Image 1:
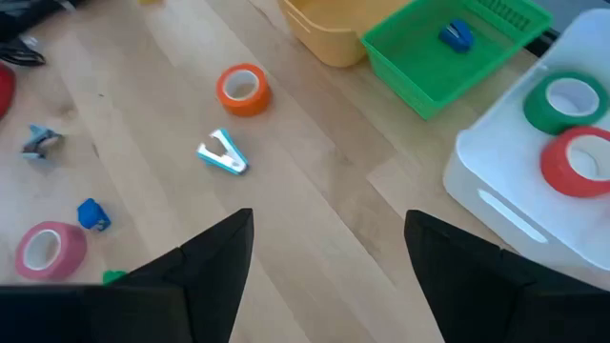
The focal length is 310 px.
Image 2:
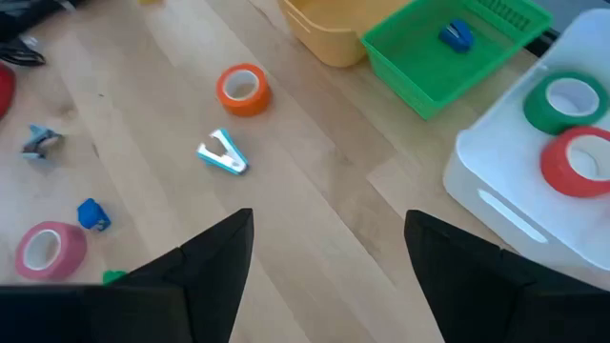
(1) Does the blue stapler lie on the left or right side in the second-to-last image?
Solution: right
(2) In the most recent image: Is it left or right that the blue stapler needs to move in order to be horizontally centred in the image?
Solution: left
